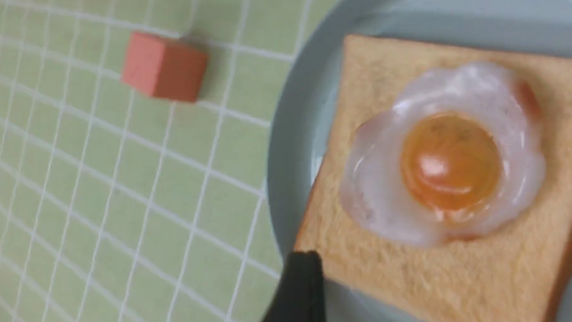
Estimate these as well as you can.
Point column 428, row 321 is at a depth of 23.8 cm.
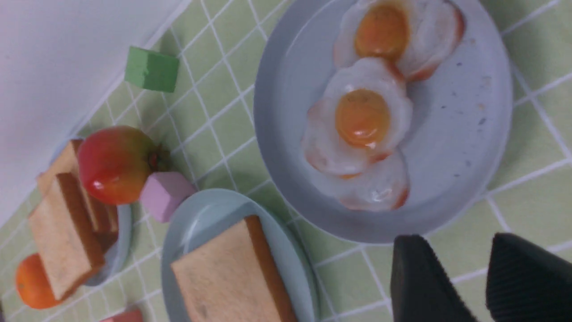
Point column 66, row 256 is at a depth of 47.0 cm.
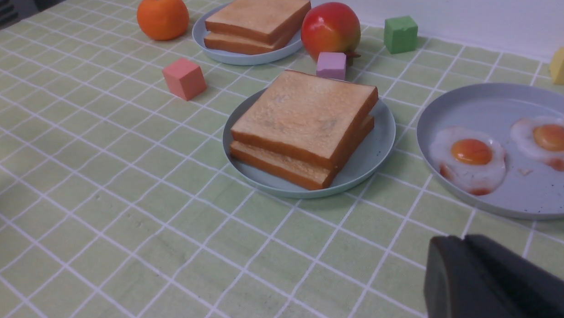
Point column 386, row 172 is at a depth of 41.6 cm.
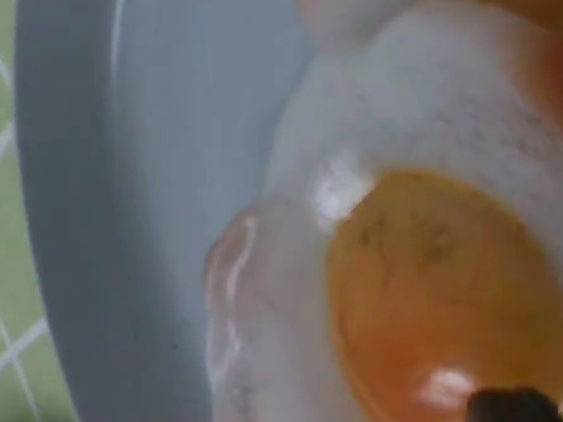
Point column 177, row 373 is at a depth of 21.5 cm.
